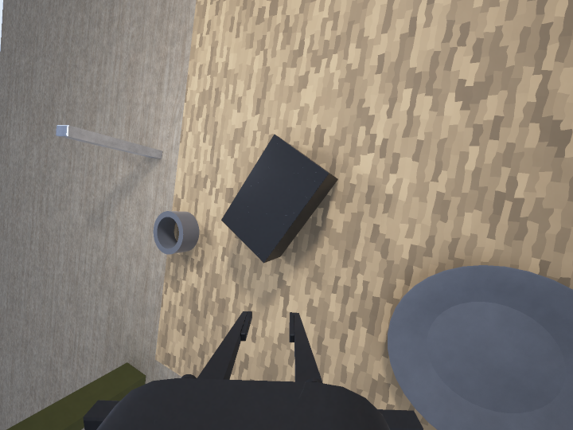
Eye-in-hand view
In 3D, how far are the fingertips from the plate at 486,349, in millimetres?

approximately 386 millimetres

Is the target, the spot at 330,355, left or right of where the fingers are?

right

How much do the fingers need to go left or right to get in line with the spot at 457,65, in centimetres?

26.1 centimetres to the right

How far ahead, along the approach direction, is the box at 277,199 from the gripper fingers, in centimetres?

approximately 28.2 centimetres

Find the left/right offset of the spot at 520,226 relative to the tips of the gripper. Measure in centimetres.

32.8 centimetres to the right

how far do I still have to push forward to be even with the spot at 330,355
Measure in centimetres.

approximately 27.2 centimetres

